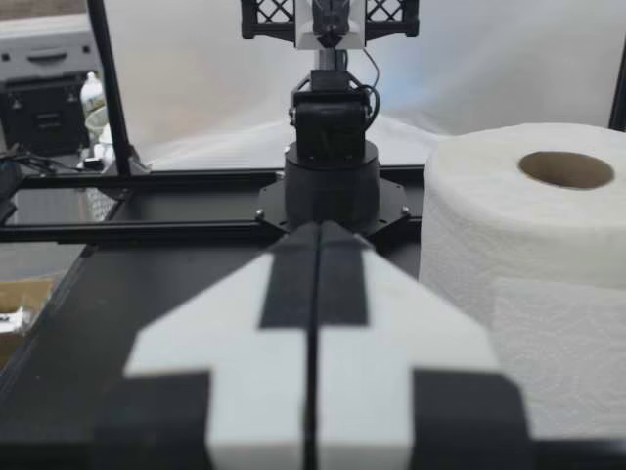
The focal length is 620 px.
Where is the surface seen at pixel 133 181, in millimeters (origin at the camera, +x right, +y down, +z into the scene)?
(-276, -98, 974)

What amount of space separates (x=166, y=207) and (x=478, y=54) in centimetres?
53.8

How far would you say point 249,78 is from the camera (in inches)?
39.09

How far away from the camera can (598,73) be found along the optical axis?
3.190 feet

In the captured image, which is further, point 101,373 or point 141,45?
point 141,45

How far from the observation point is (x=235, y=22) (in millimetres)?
942

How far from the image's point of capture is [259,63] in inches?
38.67

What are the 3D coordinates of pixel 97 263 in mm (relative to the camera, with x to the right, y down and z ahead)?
(-262, 24, 767)

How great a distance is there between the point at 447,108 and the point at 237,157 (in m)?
0.357

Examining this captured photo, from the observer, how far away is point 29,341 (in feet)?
2.066

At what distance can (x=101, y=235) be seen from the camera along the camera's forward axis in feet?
2.686

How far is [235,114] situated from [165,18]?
181mm

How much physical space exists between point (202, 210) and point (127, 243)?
0.132 meters

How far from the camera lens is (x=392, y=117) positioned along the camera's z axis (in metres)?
1.045

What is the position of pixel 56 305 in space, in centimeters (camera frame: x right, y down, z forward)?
(-28.1, 6.7, 68.8)

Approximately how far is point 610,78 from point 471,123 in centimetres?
21.9

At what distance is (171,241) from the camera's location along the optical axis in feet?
2.673

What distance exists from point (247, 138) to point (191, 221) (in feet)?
0.906

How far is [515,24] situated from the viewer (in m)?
0.952

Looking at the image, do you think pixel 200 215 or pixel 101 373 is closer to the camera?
pixel 101 373
